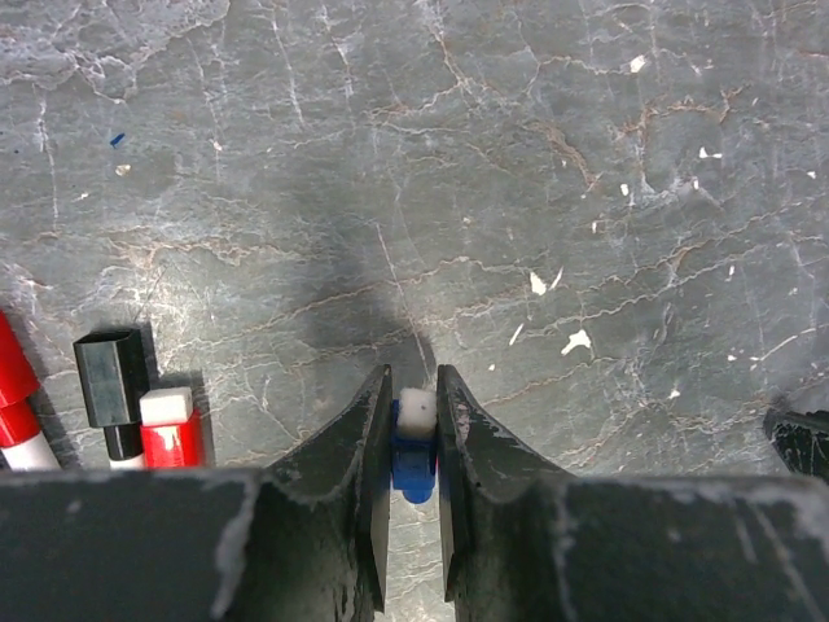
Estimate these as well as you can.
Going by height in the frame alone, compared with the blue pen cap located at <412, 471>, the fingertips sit higher.
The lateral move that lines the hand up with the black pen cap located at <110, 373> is 3.0 in left.
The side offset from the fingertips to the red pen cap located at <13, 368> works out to 4.0 in left.
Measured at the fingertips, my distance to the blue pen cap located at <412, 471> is 1.1 in.
